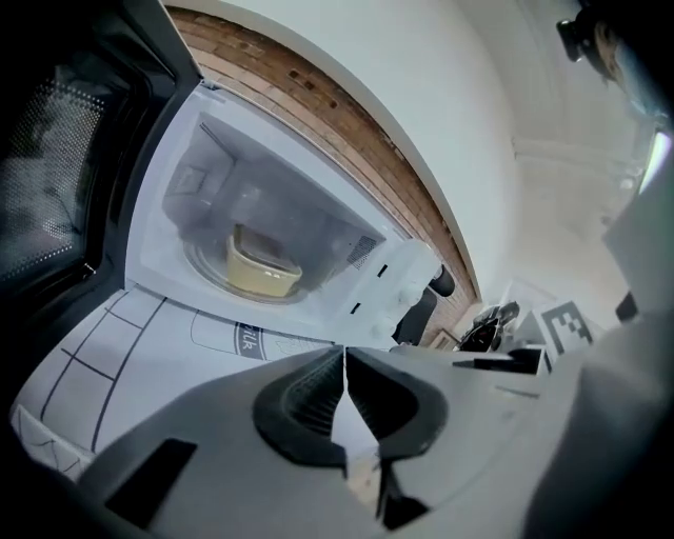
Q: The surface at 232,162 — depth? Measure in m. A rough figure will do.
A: Somewhere near 0.27 m.
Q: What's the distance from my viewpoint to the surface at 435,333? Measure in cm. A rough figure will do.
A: Estimated at 182 cm.
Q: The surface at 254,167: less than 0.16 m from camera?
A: No.
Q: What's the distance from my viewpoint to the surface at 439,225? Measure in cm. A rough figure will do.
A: About 96 cm.
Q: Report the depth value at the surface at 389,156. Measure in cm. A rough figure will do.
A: Its depth is about 63 cm.
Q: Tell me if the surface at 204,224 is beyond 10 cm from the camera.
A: Yes.
